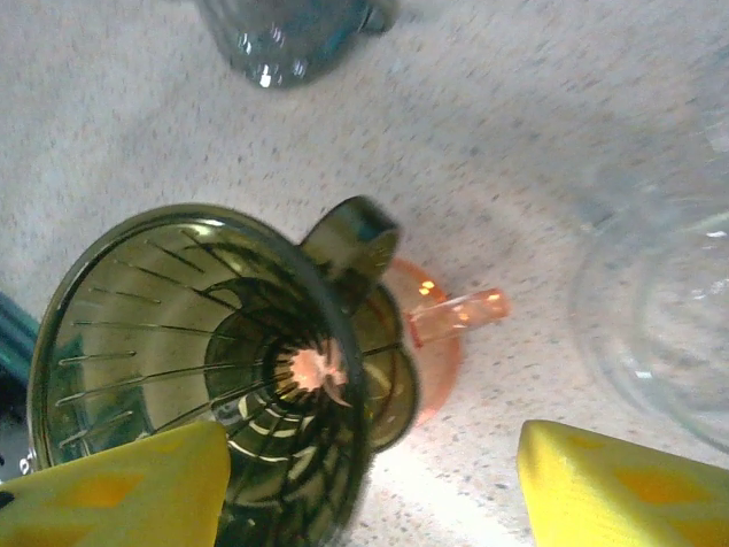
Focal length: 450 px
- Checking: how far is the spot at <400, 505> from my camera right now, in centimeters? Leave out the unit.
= 25.9
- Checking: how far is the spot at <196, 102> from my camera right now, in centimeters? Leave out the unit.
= 31.9
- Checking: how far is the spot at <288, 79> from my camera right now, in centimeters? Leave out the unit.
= 27.1
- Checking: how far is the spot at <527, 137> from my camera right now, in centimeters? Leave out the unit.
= 24.4
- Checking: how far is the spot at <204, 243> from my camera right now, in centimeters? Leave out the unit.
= 12.5
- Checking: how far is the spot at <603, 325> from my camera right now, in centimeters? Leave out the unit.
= 22.8
